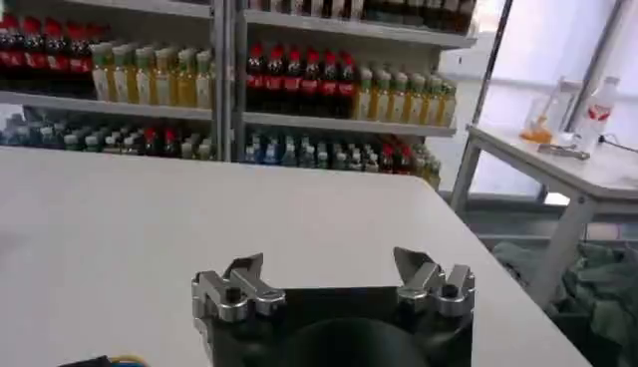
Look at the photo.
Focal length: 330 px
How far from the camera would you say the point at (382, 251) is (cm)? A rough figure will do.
Somewhere near 42 cm.
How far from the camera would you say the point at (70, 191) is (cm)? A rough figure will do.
Somewhere near 46 cm.
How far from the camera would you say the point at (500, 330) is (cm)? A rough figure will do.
Somewhere near 32 cm.
